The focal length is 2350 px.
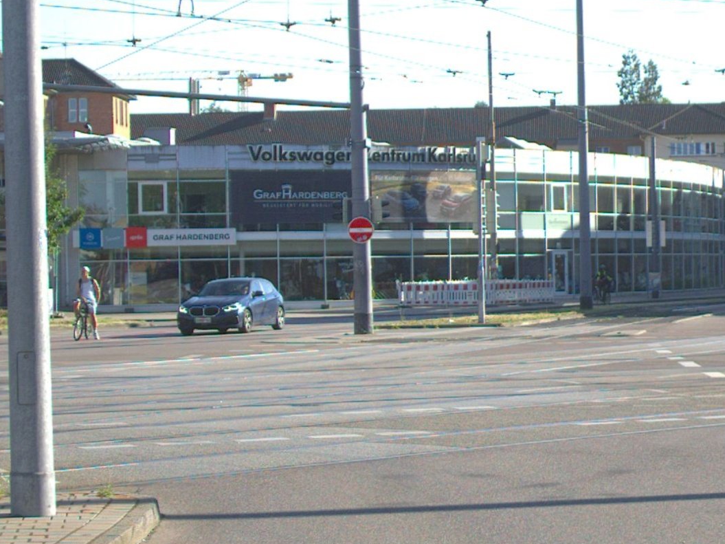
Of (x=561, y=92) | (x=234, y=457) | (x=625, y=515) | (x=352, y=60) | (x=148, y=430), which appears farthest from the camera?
(x=561, y=92)

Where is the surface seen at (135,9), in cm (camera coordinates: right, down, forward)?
(-326, -373, 3405)

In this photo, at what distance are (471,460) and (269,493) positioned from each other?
3.10 metres

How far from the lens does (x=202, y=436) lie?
2221 cm

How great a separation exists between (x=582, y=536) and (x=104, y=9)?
21.3 metres

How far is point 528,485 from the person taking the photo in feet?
55.8

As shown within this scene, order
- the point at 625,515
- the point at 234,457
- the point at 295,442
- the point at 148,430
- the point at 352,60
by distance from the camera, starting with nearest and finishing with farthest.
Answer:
the point at 625,515
the point at 234,457
the point at 295,442
the point at 148,430
the point at 352,60

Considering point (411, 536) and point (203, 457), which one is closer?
point (411, 536)

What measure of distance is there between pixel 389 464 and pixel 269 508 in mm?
3339

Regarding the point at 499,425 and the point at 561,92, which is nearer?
the point at 499,425

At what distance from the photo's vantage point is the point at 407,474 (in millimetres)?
17841

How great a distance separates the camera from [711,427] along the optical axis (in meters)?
22.3

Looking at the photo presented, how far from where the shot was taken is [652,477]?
17.7 meters

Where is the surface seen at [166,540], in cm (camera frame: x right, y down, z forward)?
(-113, 154, 1365)

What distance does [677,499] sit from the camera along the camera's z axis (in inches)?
639

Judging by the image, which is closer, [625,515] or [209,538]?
[209,538]

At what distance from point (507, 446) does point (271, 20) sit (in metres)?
16.9

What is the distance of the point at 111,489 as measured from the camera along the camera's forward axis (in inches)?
666

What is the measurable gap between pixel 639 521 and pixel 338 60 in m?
36.9

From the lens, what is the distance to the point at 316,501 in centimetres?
1595

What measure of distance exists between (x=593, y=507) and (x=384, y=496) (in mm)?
1562

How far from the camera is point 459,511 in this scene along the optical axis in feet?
50.7

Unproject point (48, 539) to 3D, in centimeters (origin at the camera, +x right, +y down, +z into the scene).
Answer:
(-169, 143, 1279)
